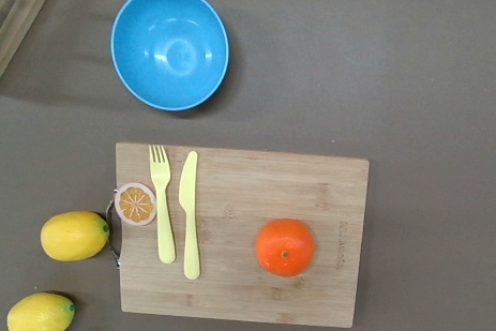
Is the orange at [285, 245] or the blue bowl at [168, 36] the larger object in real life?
the blue bowl

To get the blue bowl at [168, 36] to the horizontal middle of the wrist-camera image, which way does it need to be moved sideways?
right

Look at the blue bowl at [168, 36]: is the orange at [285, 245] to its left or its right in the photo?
right

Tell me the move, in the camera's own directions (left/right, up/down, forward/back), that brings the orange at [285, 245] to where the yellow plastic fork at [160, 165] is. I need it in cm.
left by 16.4 cm, up by 10.3 cm, forward by 3.0 cm

